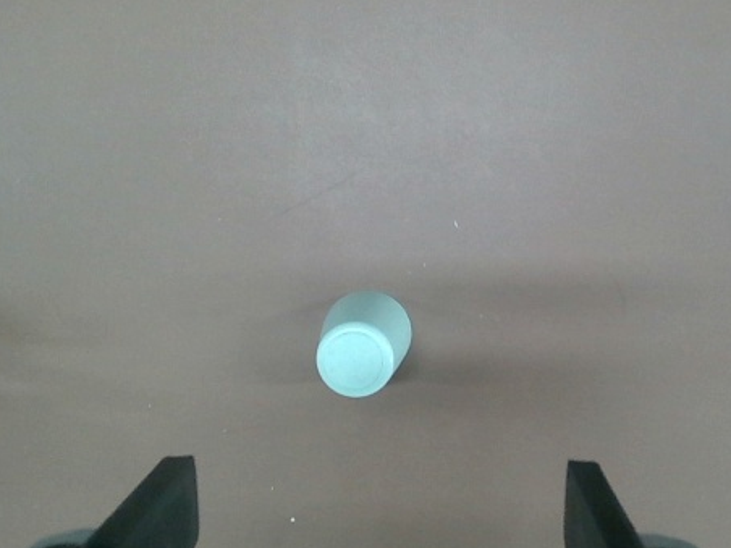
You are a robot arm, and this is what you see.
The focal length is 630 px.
Question: Checking: how far is the surface at (109, 267) from my camera right now? Give it in centimetres. Format: JSON
Answer: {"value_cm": 55.6}

Question: Compute the depth of the surface at (418, 409) in camera coordinates. Give it in centimetres. Format: JSON
Answer: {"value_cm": 54.6}

Question: How far does the surface at (232, 23) lie from the point of view of this shot? Give it in centimetres. Format: JSON
Answer: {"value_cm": 51.2}

Question: Straight-line distance, the surface at (225, 535) to the surface at (418, 409)? Give it in centimetres. Format: JSON
Answer: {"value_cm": 21.0}

Question: Distance of the surface at (76, 335) from the lens? Give it in centimetres. Format: JSON
Answer: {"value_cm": 56.9}

